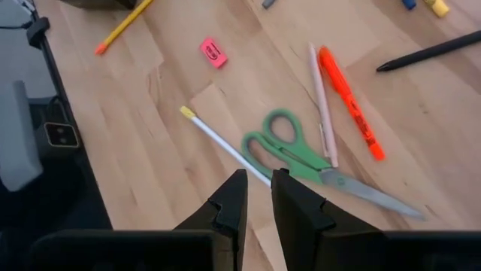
Tell me how far the end effector's fingertips are from the scissors seen at 316,159.
173mm
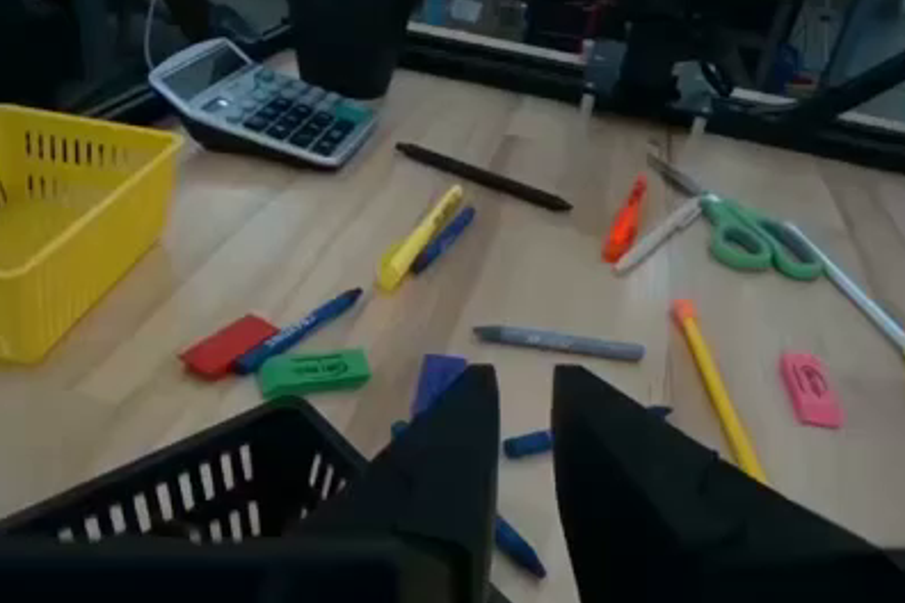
Tell me how far the end effector's fingertips are from the black bin seen at 227,489.
165mm
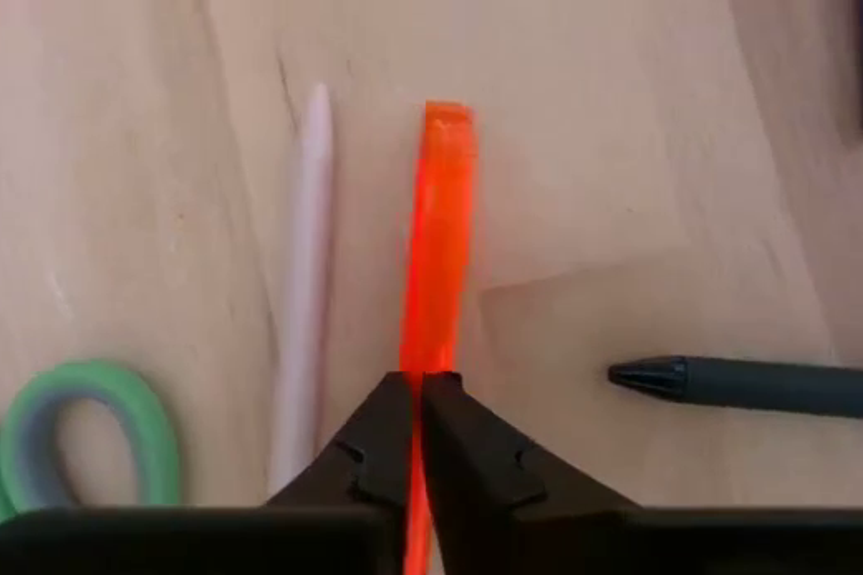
Tell me how far the end effector's fingertips are from the black pen seen at 762,386.
70mm
